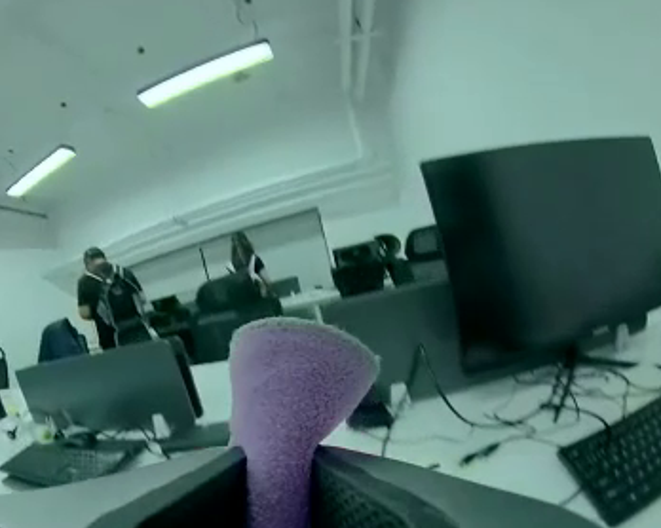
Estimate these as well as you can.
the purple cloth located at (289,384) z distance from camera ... 0.09 meters.
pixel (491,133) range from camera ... 1.51 meters.
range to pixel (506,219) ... 0.46 meters.
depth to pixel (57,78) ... 1.77 meters.
